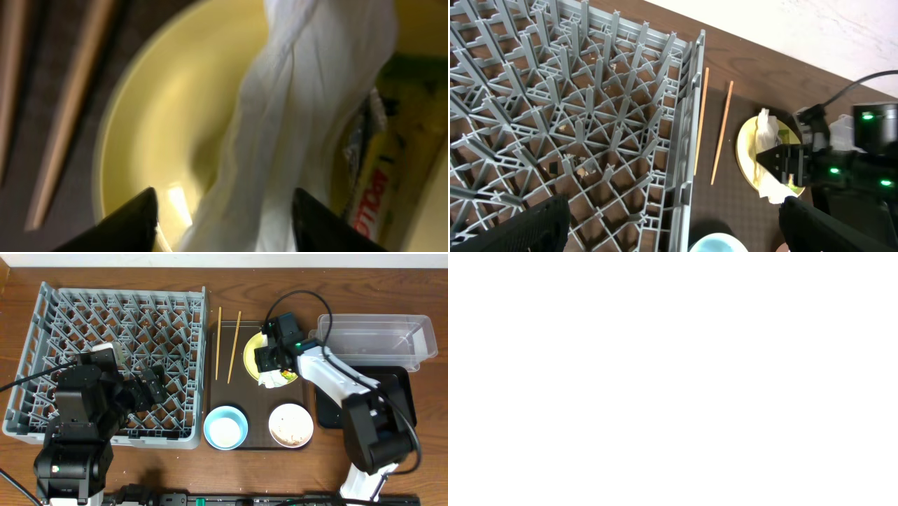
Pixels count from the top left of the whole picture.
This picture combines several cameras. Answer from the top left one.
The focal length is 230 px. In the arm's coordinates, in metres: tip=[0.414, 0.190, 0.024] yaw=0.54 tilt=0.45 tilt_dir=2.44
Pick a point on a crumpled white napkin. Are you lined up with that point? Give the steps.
Crumpled white napkin: pixel (294, 105)
Spot straight below the gripper: (223, 203)
Error right in the picture ≈ 0.029 m
Error up in the picture ≈ 0.043 m
Picture right, in the arm's axes = (cos(yaw), sin(yaw)) = (cos(0.54), sin(0.54)) = (0.858, 0.514)
Picture up, in the arm's axes = (-sin(yaw), cos(yaw)) = (-0.514, 0.858)
Move = error right × picture right + error up × picture up = 0.029 × (0.858, 0.514) + 0.043 × (-0.514, 0.858) = (0.003, 0.052) m
Goal = tip + move = (0.414, 0.190) + (0.003, 0.052) = (0.417, 0.242) m
Length of the move = √(0.003² + 0.052²) = 0.052 m
Lined up (within 0.02 m)? 0.052 ≥ 0.02, so no
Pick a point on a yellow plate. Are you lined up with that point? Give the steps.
Yellow plate: pixel (175, 119)
Spot straight below the gripper: (223, 203)
Error right in the picture ≈ -0.030 m
Error up in the picture ≈ 0.038 m
Picture right, in the arm's axes = (cos(yaw), sin(yaw)) = (cos(0.54), sin(0.54)) = (0.858, 0.514)
Picture up, in the arm's axes = (-sin(yaw), cos(yaw)) = (-0.514, 0.858)
Move = error right × picture right + error up × picture up = -0.030 × (0.858, 0.514) + 0.038 × (-0.514, 0.858) = (-0.045, 0.017) m
Goal = tip + move = (0.414, 0.190) + (-0.045, 0.017) = (0.369, 0.207) m
Length of the move = √((-0.045)² + 0.017²) = 0.048 m
Lined up (within 0.02 m)? 0.048 ≥ 0.02, so no
